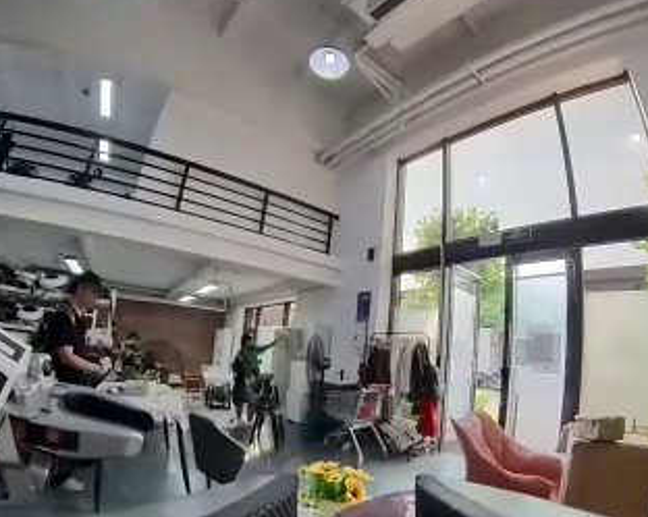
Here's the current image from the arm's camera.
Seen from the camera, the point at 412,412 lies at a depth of 131 in.
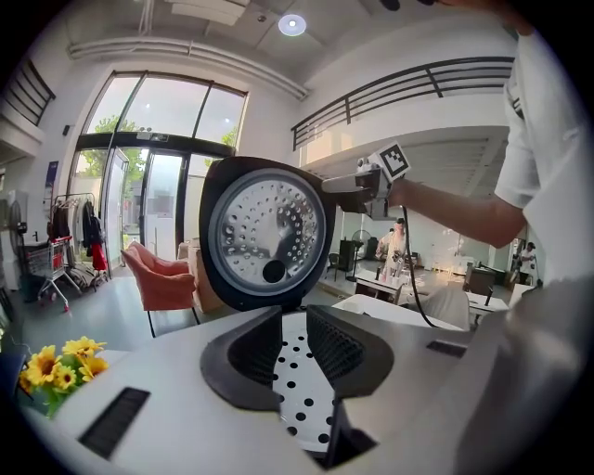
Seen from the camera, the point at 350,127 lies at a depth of 73 in.
